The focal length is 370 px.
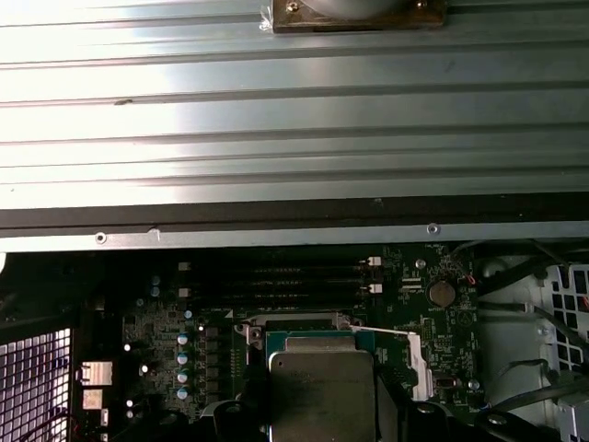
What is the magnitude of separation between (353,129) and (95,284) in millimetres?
248

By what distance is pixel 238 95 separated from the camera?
13.54 inches

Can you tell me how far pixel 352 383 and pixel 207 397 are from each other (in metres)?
0.182

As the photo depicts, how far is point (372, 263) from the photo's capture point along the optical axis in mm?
278

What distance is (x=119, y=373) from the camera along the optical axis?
0.274m

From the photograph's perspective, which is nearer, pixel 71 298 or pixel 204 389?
pixel 71 298

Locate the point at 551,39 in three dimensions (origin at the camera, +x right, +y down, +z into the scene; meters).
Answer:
(0.243, -0.176, 0.340)

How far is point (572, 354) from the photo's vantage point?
27.0 cm

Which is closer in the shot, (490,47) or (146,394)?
(146,394)

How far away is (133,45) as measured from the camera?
0.353m

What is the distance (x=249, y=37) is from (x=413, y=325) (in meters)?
0.302

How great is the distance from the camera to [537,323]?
0.297 meters

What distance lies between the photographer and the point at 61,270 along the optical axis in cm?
20.8

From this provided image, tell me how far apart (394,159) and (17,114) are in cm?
36.5

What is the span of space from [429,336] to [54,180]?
36.3 centimetres

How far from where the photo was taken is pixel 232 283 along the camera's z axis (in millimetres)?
295

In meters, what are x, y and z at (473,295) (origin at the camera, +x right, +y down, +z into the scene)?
(0.143, 0.055, 0.289)

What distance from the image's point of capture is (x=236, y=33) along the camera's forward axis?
35.1cm

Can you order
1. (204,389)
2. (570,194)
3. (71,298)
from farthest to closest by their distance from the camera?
1. (204,389)
2. (71,298)
3. (570,194)

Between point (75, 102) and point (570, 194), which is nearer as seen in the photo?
point (570, 194)

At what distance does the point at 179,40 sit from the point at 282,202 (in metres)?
0.285

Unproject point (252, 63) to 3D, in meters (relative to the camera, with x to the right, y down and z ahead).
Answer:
(-0.040, -0.155, 0.347)

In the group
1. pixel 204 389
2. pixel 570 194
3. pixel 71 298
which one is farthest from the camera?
pixel 204 389
